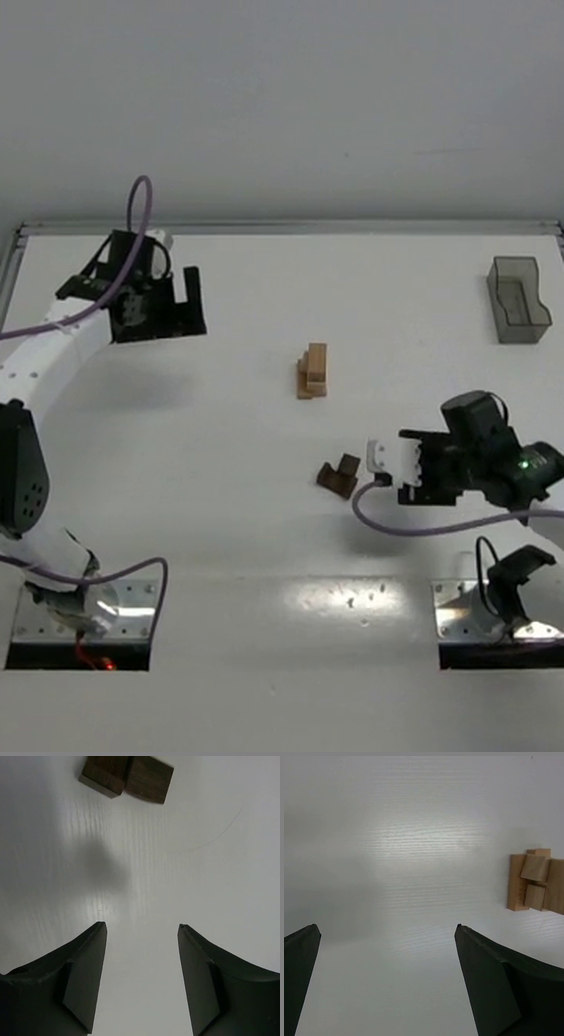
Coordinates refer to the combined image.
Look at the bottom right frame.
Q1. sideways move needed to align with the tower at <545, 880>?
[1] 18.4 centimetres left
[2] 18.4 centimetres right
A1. 2

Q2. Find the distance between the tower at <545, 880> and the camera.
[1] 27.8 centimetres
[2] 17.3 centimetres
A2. 1

